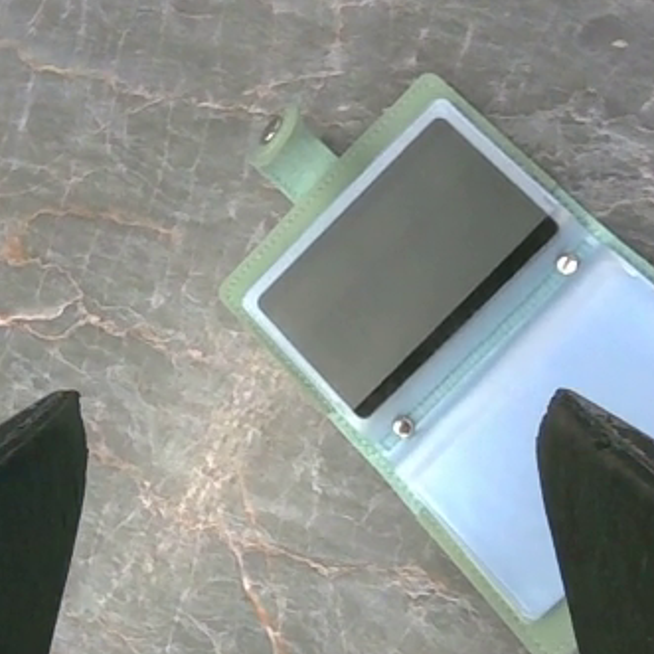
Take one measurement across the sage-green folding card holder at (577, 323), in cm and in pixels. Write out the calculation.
Actual span ~ 10.2 cm
Edge pixels: (356, 446), (602, 226)
Span in pixels = sqrt((602 - 356)**2 + (446 - 226)**2) = 330 px
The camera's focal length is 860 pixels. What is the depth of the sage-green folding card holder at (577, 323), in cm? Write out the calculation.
Depth = focal length * actual span / span in pixels = 860 * 10.2 / 330 = 26.6 cm
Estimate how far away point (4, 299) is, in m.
0.325
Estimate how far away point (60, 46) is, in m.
0.328
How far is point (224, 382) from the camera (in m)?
0.295
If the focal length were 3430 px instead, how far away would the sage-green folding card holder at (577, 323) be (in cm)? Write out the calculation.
Depth = focal length * actual span / span in pixels = 3430 * 10.2 / 330 = 106.0 cm
